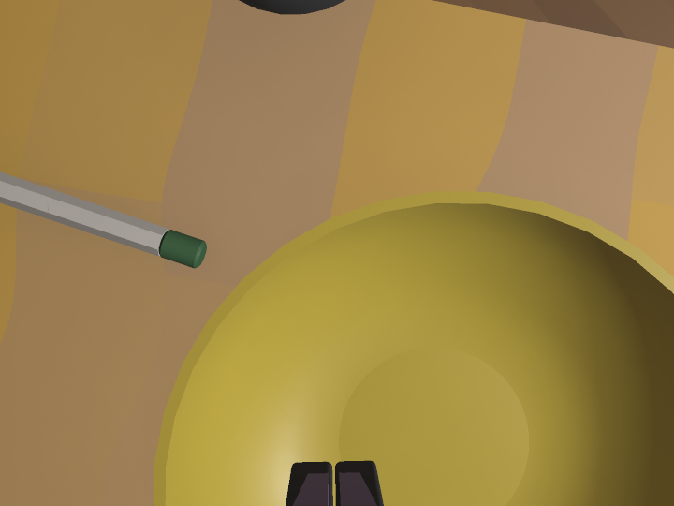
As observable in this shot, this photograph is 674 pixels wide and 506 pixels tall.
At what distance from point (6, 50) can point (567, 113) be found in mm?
186

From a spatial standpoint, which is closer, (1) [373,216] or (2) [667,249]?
(1) [373,216]

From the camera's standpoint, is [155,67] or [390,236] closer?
[390,236]

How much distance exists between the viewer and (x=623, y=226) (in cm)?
20.7

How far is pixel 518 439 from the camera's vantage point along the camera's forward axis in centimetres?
20.5

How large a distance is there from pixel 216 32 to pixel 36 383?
5.16 inches

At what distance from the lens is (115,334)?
21.0 centimetres

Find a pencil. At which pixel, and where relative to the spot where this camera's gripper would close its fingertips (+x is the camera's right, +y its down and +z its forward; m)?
(101, 221), offset (-0.074, -0.065, 0.051)

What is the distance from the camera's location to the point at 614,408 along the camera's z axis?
19.4 centimetres

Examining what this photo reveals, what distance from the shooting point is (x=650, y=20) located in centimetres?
20.7

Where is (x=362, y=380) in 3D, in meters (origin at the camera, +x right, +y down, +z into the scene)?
(0.008, 0.041, 0.205)

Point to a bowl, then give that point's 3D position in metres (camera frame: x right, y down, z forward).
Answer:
(435,364), at (0.032, 0.036, 0.205)

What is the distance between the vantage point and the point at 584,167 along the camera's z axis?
8.15 inches

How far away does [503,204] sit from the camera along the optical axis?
0.16 metres

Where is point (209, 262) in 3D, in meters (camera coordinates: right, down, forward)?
(-0.042, 0.003, 0.210)

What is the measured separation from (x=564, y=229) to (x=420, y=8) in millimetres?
91

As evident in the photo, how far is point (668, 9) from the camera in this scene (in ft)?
0.68

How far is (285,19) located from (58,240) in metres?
0.10
